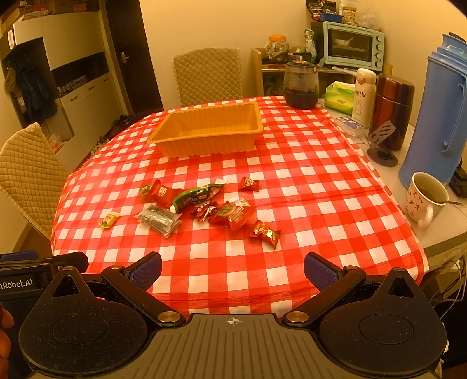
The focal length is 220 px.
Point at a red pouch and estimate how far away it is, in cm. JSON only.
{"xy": [247, 184], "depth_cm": 40.9}
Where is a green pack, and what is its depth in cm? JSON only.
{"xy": [339, 95], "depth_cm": 64.0}
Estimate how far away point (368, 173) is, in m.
0.410
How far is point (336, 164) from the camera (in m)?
0.447
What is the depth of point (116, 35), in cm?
219.7
